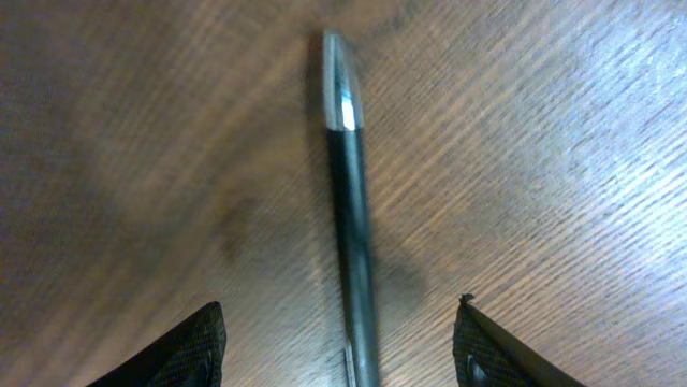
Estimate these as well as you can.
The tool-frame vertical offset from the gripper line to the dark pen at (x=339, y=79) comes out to 6.1 cm up.
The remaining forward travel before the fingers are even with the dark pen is 1.4 cm.
